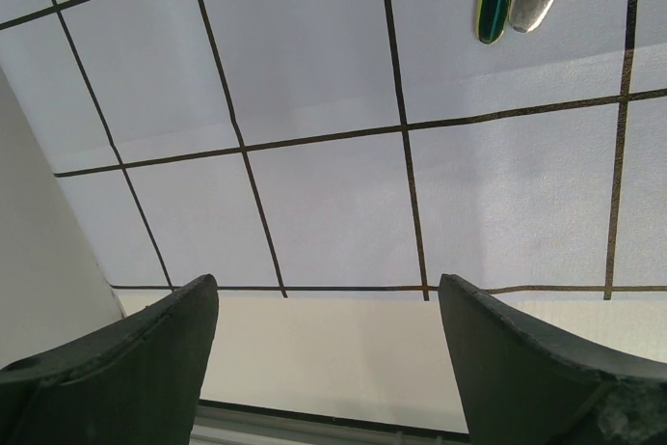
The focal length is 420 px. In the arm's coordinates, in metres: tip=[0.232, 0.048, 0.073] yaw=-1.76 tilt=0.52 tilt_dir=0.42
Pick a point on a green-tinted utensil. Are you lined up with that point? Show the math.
Green-tinted utensil: pixel (491, 19)
Where the gripper would land: (371, 213)
Gap right in the image: about 0.044 m
Gap up in the image: about 0.085 m
Image right, in the arm's axes = (cos(yaw), sin(yaw)) = (cos(-1.76), sin(-1.76)) = (-0.188, -0.982)
Image up, in the arm's axes = (-sin(yaw), cos(yaw)) = (0.982, -0.188)
Move = gap right * image right + gap up * image up = 0.044 * (-0.188, -0.982) + 0.085 * (0.982, -0.188) = (0.075, -0.059) m
New position = tip + move = (0.232, 0.048) + (0.075, -0.059) = (0.307, -0.011) m
Distance to move = sqrt(0.075^2 + (-0.059)^2) = 0.095 m
Lined up (within 0.02 m)? 0.095 >= 0.02, so no
